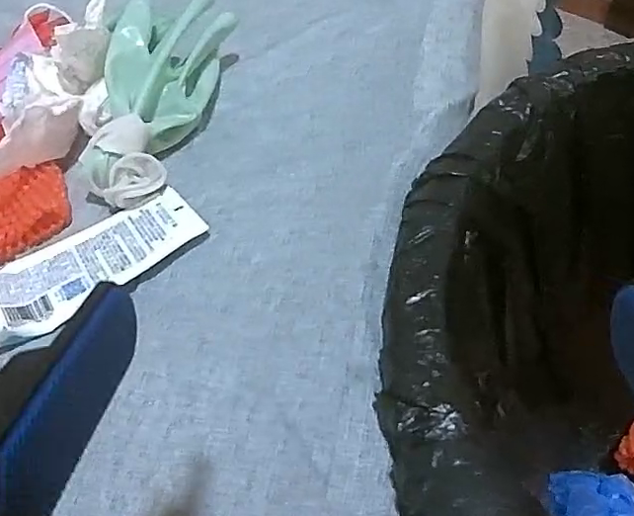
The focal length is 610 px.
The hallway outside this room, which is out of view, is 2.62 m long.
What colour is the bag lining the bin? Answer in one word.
Black
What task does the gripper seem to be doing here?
It seems to be clearing items off a cloth-covered surface and into a bin.
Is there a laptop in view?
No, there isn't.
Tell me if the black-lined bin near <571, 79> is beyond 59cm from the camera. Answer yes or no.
no
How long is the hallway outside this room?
The hallway is 2.62 m long.
